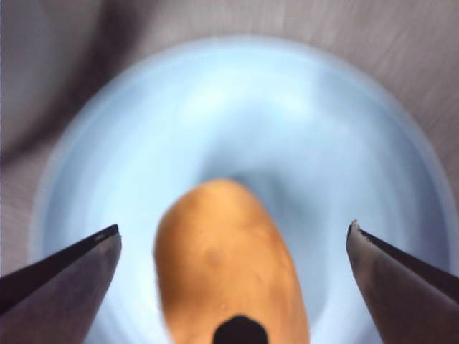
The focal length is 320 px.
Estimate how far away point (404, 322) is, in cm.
8.8
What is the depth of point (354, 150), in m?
0.180
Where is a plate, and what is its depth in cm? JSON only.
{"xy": [273, 115], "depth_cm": 18.8}
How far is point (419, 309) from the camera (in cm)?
8.2
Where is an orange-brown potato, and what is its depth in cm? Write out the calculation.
Location: (225, 266)
Endpoints: (158, 277), (289, 257)
Span in the image = sqrt((289 - 158)^2 + (277 - 257)^2) = 133 px
True span ≈ 5.5 cm
Distance from the camera = focal length * true span / span in the image = 320 * 5.5 / 133 = 13.2 cm
